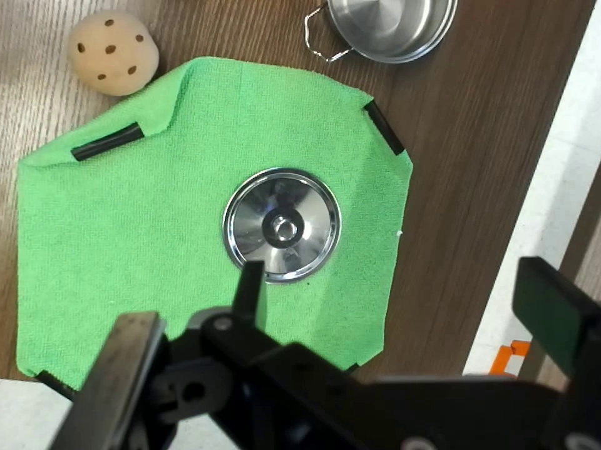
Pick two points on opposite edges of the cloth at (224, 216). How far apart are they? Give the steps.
True size ≈ 29.9 cm
Endpoints: (17, 234), (406, 202)
Apparent size = sqrt((406 - 17)^2 + (234 - 202)^2) = 390 px
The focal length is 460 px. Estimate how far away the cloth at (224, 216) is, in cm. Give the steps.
Depth = focal length * true size / apparent size = 460 * 29.9 / 390 = 35.3 cm
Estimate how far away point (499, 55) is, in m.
0.377
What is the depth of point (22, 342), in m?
0.350
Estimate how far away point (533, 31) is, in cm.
37.8
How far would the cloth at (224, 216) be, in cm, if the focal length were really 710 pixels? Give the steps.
Depth = focal length * true size / apparent size = 710 * 29.9 / 390 = 54.4 cm
